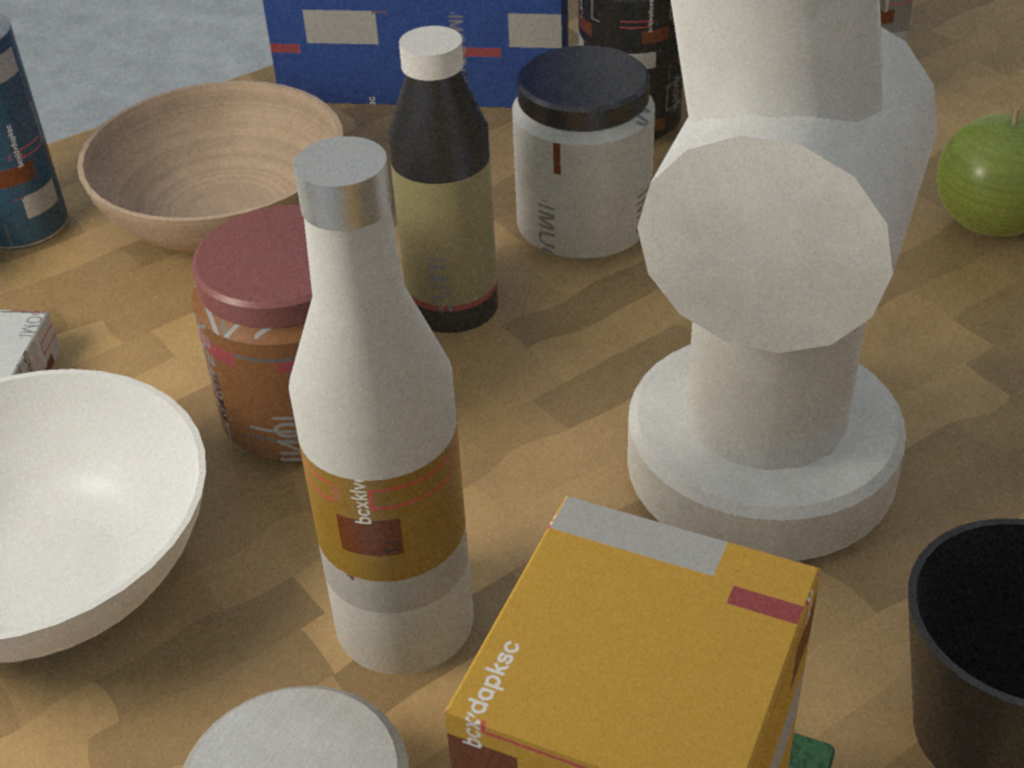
Checking the bowl at (201, 157) against pixel (582, 141), the farther from the camera turns out to be the bowl at (201, 157).
The actual distance between the bowl at (201, 157) and the bottle at (377, 425) is close to 44 centimetres.
The bottle at (377, 425) sits 48 centimetres from the camera.
The range from the camera to pixel (294, 258) is 63 centimetres.
The jar at (582, 150) appears at a camera distance of 73 centimetres.
The vector from pixel (294, 258) to the jar at (582, 150) has a length of 18 centimetres.
Seen from the camera, pixel (491, 506) lies at a depth of 64 centimetres.
The camera sees pixel (672, 113) at a depth of 87 centimetres.
